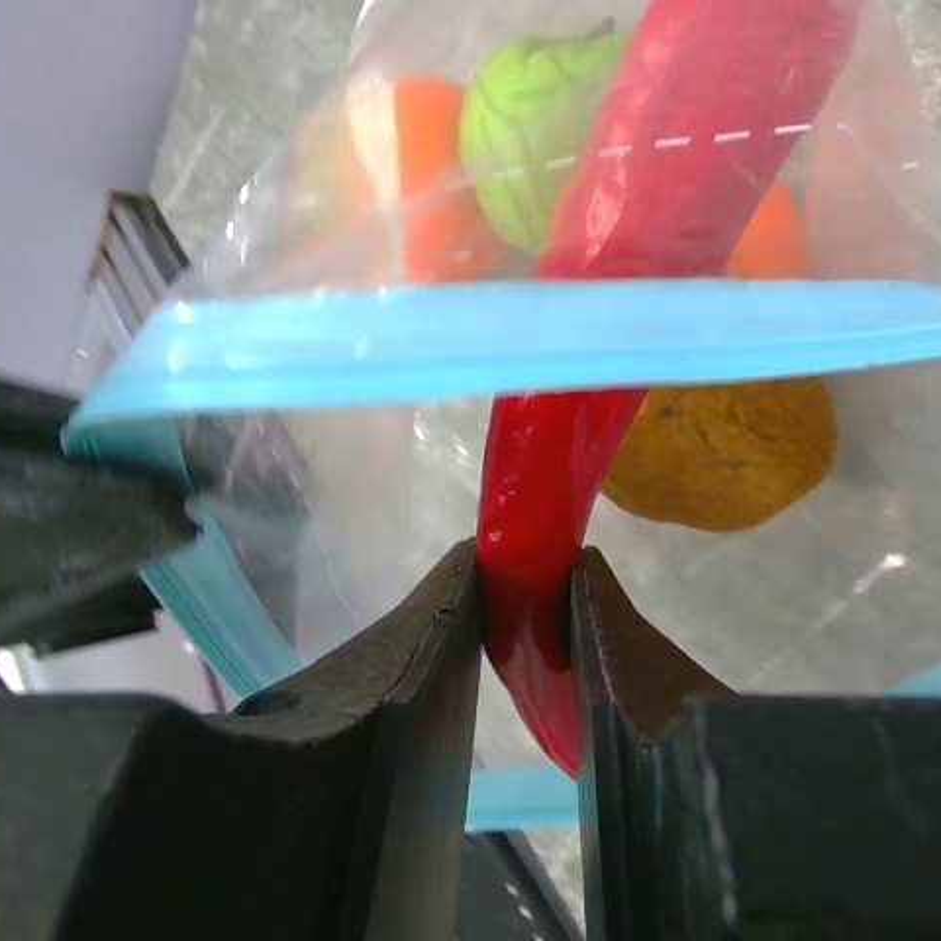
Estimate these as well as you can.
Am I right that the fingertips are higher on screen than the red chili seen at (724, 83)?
No.
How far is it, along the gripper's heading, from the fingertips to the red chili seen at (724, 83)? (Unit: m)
Around 0.023 metres to go.
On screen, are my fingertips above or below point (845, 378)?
In the image, the fingertips are below point (845, 378).
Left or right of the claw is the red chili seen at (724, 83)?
My answer: right.
